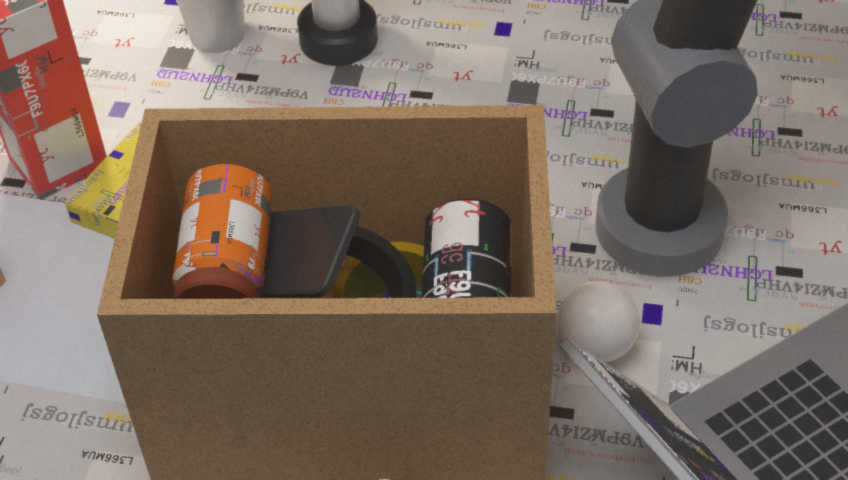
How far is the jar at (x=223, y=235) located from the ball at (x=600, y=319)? It's about 31.5cm.
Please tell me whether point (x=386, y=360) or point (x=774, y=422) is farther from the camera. Point (x=774, y=422) sits farther back.
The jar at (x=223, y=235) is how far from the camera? Maybe 95.6cm.
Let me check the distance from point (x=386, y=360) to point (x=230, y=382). Approximately 11.2cm.
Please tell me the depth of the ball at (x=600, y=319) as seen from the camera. I'd say 108.3cm.
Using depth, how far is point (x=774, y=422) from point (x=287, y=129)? 44.2cm or so.
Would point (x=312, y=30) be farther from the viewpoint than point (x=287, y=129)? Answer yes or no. Yes.
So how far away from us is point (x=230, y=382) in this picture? Roughly 94.6cm from the viewpoint.
